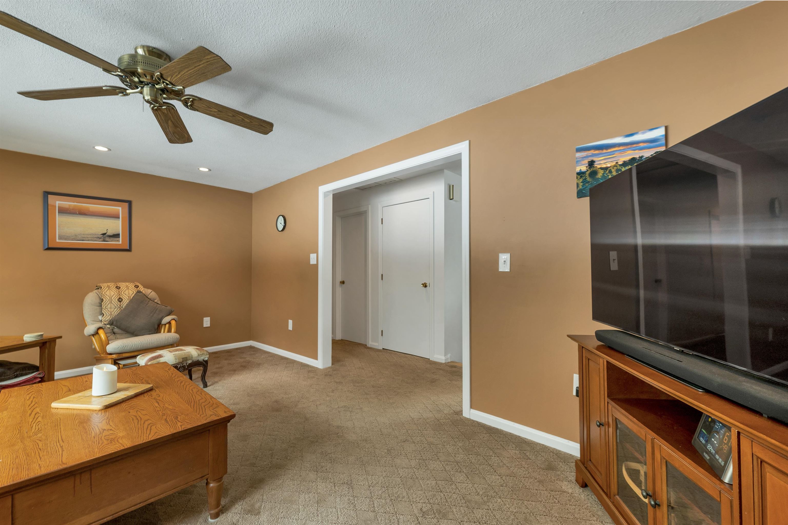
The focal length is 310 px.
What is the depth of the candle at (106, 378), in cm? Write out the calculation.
Edge pixels: (104, 363), (104, 395)
Actual size ≈ 16.8 cm
Apparent size = 395 - 363 = 32 px
Distance from the camera = focal length * actual size / apparent size = 310 * 16.8 / 32 = 162.8 cm
